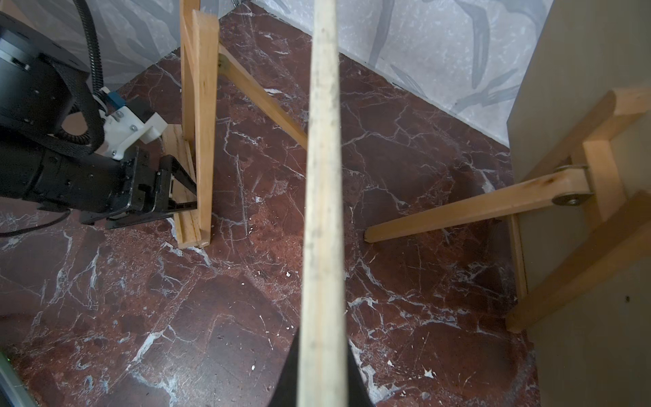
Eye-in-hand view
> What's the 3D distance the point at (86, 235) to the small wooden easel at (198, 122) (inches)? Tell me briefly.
Approximately 12.1 inches.
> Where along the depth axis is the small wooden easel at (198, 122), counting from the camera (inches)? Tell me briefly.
It's roughly 7.8 inches from the lens.
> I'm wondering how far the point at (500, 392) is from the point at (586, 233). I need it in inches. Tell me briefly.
Roughly 9.1 inches.
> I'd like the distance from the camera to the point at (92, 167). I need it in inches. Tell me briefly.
That's 8.6 inches.
